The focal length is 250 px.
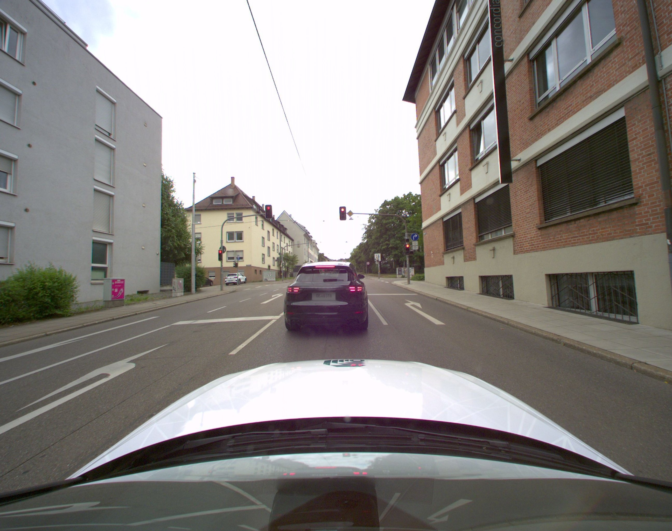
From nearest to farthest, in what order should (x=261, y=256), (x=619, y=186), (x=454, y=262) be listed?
(x=619, y=186) < (x=454, y=262) < (x=261, y=256)

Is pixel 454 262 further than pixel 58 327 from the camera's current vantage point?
Yes

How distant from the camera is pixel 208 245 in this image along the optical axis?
37.7 metres

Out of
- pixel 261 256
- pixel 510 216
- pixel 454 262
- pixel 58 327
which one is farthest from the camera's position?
pixel 261 256

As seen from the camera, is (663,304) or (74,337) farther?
(74,337)

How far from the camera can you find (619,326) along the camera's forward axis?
5.33 metres

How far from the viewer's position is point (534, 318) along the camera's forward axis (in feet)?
21.3

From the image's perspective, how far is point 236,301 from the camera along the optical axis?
12911mm

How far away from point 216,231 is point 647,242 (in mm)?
41332

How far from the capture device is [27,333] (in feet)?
22.9

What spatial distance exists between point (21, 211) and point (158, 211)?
7.88 meters

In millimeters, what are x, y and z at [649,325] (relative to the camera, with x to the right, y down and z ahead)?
(6508, 1264, 5292)

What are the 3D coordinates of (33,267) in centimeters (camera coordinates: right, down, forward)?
(-1293, 17, 1057)

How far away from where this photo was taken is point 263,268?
4272 cm

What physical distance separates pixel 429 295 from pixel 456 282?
3470mm

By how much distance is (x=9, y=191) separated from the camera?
32.9ft

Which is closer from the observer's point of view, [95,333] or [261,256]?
[95,333]

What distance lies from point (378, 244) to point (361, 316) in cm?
3940

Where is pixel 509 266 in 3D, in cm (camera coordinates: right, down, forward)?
(652, 9, 973)

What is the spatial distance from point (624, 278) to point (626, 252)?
68 cm

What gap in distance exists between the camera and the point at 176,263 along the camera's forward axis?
21.0 meters

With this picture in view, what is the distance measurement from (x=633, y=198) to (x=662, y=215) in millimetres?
744

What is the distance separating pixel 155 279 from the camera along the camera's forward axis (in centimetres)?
1743
